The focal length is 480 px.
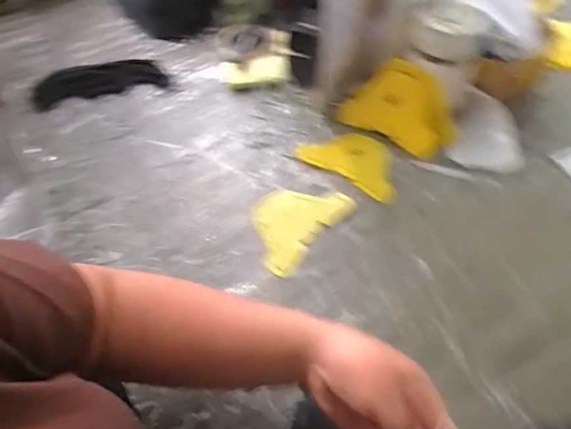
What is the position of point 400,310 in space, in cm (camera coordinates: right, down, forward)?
(12.5, 10.4, 52.1)

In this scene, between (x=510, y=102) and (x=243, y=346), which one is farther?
(x=510, y=102)

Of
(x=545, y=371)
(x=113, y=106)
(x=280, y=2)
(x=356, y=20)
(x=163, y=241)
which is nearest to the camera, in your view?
(x=545, y=371)

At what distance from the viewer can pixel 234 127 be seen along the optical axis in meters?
0.699

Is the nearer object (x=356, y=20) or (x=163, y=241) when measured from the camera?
(x=163, y=241)

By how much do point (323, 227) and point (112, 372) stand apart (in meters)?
0.287

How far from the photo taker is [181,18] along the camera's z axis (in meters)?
0.873

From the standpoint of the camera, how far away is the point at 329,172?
0.637 m

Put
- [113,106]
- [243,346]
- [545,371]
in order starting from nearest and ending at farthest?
[243,346], [545,371], [113,106]

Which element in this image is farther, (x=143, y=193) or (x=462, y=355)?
(x=143, y=193)

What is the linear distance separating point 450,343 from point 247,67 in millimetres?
508

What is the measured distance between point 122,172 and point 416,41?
42.0 centimetres

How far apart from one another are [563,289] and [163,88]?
24.04 inches

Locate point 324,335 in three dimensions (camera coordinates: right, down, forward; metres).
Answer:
(0.031, 0.095, 0.378)

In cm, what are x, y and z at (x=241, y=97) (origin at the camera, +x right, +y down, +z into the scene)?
(-6.7, -17.9, 73.4)

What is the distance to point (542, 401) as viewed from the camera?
0.458 meters

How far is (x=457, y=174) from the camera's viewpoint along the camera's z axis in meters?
0.632

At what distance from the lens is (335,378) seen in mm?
370

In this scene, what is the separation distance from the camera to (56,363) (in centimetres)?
32.7

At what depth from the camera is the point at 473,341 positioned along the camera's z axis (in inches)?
19.65

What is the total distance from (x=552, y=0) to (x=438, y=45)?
411 mm

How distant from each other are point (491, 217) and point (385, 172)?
0.143m

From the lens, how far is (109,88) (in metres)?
0.746
